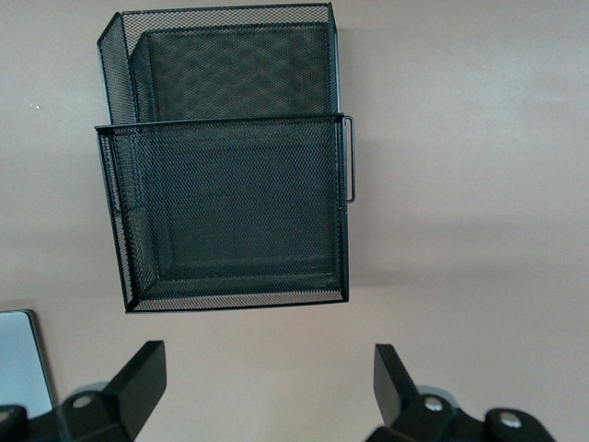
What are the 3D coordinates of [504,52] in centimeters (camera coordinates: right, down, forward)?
(28.4, -23.2, 48.2)

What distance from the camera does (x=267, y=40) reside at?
1.553 ft

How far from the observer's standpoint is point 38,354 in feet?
1.812

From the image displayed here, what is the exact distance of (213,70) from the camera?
1.575ft

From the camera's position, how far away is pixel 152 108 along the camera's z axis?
482 millimetres

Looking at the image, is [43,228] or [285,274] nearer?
[285,274]

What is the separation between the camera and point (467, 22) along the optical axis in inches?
18.68

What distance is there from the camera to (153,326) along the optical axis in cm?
55.4

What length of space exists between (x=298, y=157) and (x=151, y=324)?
0.345m

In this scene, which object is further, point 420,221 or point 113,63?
point 420,221

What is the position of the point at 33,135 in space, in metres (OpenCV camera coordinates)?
(-0.370, -0.122, 0.495)

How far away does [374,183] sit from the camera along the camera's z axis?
20.29 inches

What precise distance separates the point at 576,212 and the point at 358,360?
40.0 cm

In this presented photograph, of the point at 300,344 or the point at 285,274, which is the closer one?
the point at 285,274

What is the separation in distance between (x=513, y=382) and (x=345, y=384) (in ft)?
0.911

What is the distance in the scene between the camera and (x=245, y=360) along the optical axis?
0.568m

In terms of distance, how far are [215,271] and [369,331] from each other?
0.257 m
